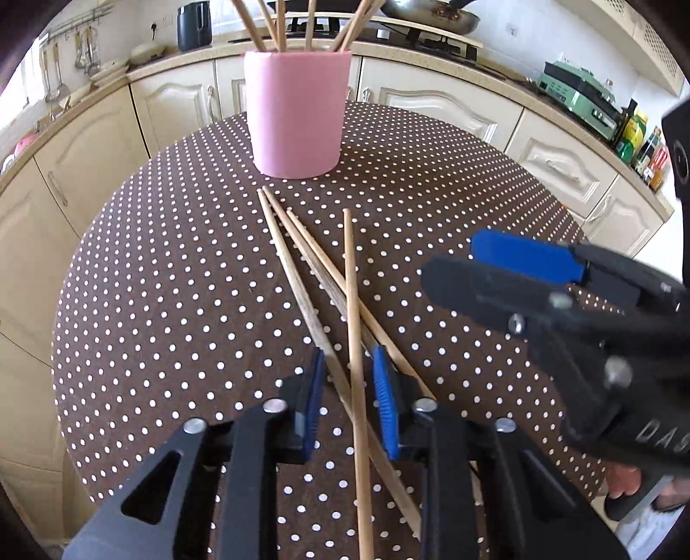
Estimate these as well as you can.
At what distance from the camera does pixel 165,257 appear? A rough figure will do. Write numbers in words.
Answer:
One hundred fifty-six millimetres.
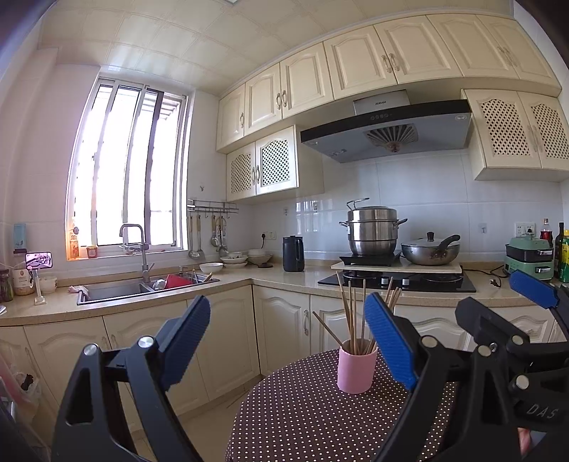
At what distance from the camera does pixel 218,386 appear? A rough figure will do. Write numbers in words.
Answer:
One thousand forty-two millimetres.
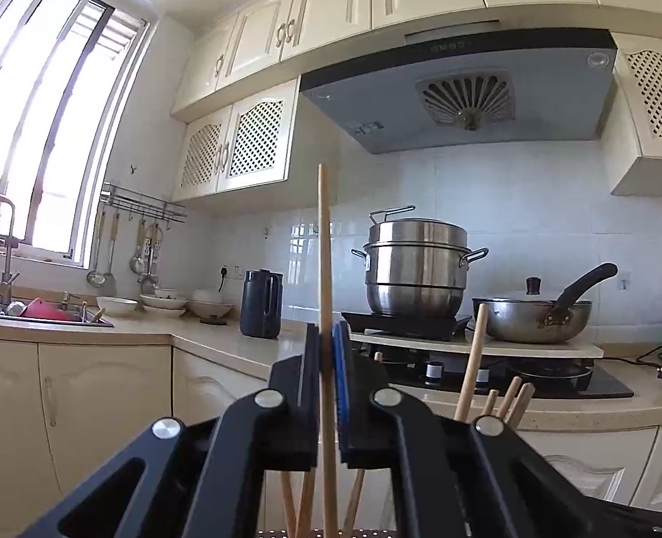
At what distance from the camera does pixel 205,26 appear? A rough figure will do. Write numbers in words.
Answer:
One thousand four hundred fifteen millimetres.
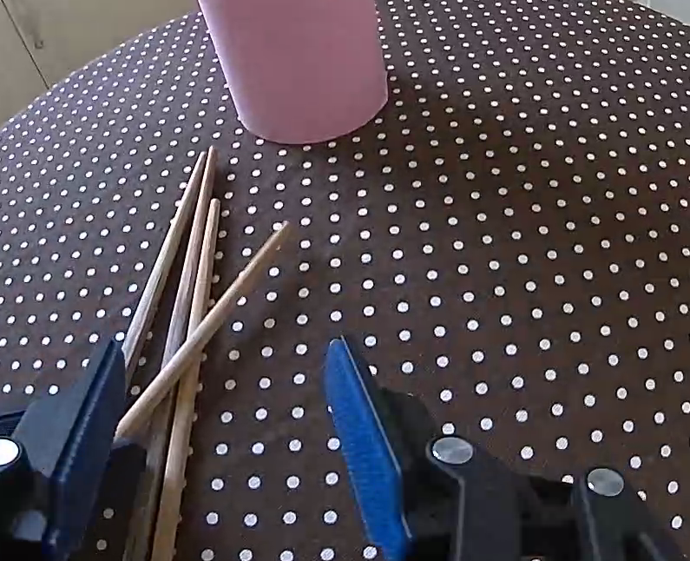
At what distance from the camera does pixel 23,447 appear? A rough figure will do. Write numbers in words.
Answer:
Seventy-three millimetres.
